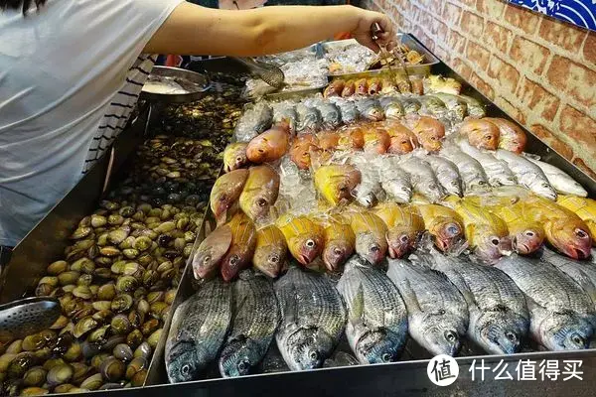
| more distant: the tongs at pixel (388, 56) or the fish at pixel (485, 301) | The tongs |
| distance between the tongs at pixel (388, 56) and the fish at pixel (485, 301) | 1009 mm |
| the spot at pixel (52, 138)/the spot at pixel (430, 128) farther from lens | The spot at pixel (430, 128) |
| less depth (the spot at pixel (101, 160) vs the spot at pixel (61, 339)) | The spot at pixel (61, 339) |
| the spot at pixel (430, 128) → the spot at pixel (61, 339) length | 853 mm |
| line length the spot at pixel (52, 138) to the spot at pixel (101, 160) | 100 mm |
